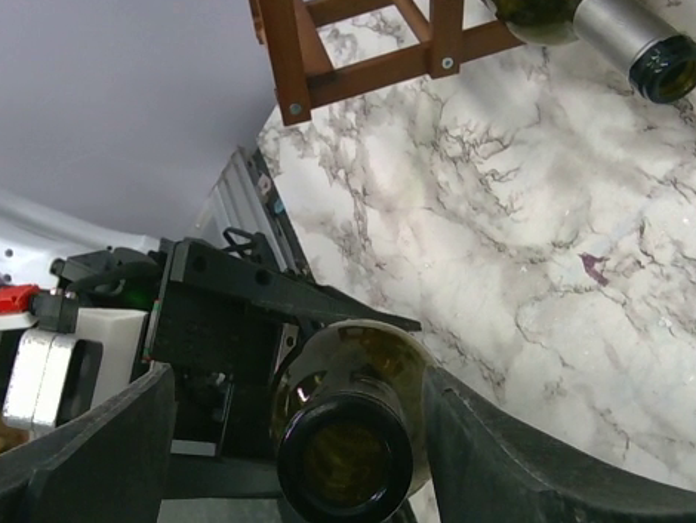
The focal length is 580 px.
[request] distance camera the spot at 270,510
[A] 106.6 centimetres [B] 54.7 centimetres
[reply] B
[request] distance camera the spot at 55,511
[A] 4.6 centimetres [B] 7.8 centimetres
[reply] B
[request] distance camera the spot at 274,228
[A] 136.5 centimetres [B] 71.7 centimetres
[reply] B
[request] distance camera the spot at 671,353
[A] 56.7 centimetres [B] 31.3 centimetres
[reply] B
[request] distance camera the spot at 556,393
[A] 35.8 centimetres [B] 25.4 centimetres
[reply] A
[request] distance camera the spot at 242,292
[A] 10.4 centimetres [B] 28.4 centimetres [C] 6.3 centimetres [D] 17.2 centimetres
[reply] B
